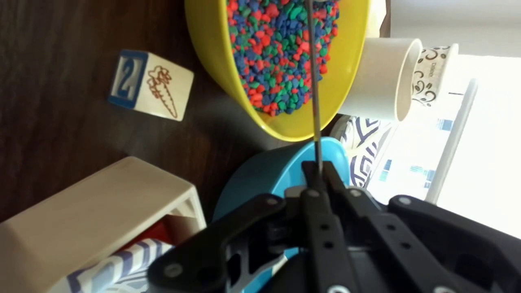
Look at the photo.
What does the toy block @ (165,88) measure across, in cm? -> about 4.0 centimetres
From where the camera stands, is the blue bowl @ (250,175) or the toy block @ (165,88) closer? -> the toy block
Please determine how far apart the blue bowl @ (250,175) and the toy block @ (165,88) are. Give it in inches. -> about 4.0 inches
